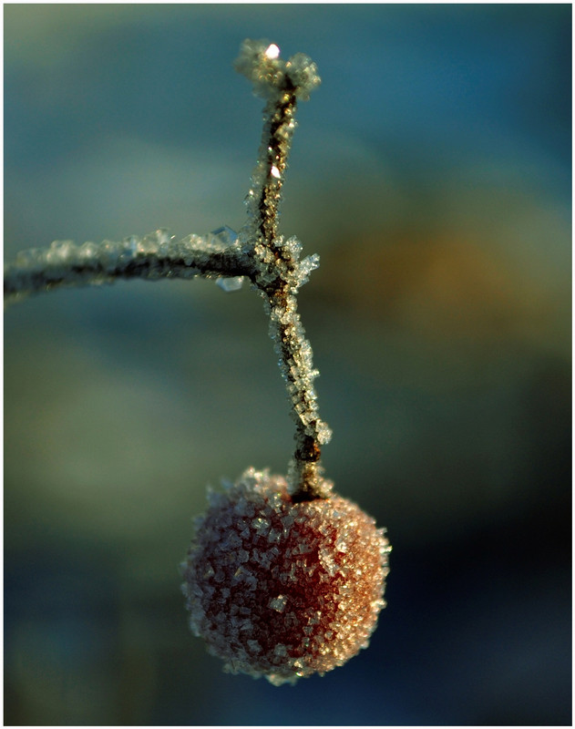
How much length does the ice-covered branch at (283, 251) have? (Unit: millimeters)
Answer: Somewhere around 21 mm.
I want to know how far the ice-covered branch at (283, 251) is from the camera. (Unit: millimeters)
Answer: About 46 mm.
